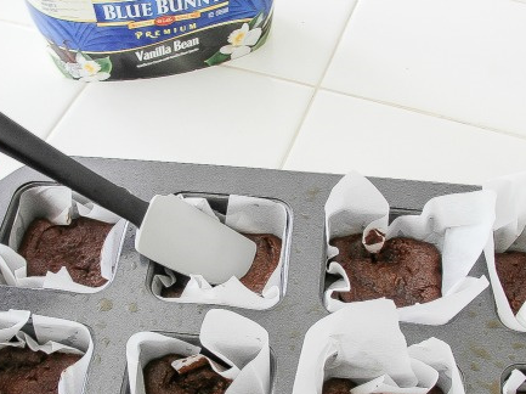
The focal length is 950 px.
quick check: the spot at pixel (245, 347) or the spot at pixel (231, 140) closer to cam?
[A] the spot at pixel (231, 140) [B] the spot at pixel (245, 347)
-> B
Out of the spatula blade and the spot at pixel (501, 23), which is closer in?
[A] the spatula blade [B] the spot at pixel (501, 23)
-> A
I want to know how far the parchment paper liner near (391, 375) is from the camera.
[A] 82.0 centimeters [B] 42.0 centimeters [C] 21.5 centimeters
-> B
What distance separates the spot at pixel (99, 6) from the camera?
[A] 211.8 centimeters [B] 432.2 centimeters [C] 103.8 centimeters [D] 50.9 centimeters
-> D
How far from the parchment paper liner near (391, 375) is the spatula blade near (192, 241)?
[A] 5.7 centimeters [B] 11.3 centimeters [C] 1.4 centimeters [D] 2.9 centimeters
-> B
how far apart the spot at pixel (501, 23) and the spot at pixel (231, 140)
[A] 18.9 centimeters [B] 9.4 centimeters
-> A
